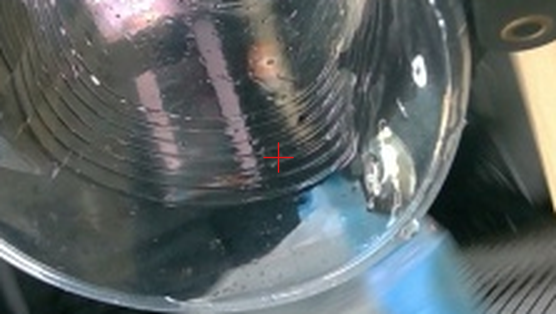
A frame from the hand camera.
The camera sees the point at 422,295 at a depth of 5.4 inches.
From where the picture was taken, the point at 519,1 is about 2.6 inches away.
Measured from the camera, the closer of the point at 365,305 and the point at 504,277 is the point at 365,305.
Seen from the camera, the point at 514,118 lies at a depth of 74.4 inches.
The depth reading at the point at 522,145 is 74.9 inches.
